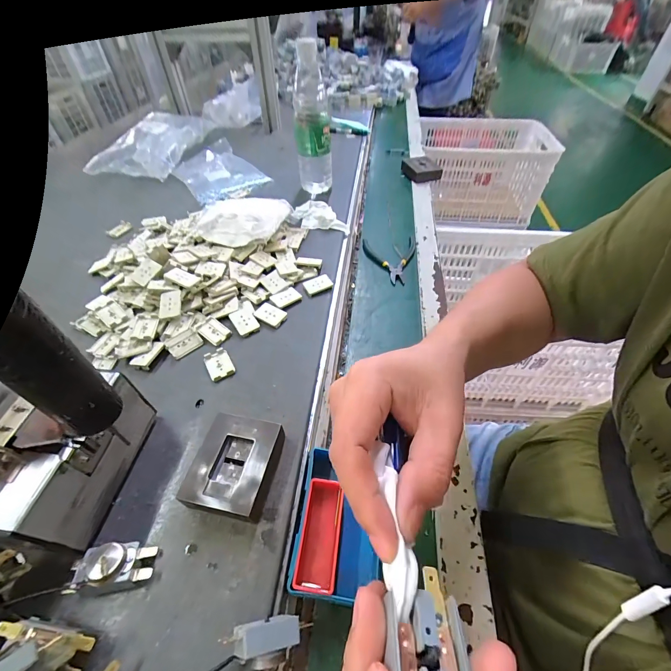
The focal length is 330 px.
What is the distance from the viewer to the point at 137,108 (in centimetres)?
200.9

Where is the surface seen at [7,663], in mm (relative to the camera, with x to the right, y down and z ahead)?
(-187, 187, 189)

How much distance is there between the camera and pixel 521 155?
132.6cm

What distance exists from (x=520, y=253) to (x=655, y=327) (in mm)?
751

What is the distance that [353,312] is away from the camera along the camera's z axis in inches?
19.18

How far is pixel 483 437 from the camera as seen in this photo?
459 mm

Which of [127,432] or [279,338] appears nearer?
[127,432]

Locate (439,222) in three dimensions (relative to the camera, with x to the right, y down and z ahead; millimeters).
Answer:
(455, -493, 1447)

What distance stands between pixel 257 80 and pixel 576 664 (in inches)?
41.34

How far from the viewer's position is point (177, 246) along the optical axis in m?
0.513

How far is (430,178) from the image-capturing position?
762 mm

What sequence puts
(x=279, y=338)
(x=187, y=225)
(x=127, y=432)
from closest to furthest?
(x=127, y=432)
(x=279, y=338)
(x=187, y=225)

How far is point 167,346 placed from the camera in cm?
39.7

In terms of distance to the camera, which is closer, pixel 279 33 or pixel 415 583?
pixel 415 583

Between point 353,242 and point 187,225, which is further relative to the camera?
point 353,242

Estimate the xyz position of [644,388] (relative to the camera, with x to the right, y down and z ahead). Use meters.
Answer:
(0.223, 0.038, 0.240)

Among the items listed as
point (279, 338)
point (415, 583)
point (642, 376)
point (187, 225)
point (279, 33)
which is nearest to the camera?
point (415, 583)

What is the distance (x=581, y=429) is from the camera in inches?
12.82

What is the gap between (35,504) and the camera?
223 millimetres

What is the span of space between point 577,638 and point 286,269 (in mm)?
466

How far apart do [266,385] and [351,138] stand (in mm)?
729

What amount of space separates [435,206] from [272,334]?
1248 millimetres

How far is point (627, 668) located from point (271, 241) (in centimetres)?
55.8
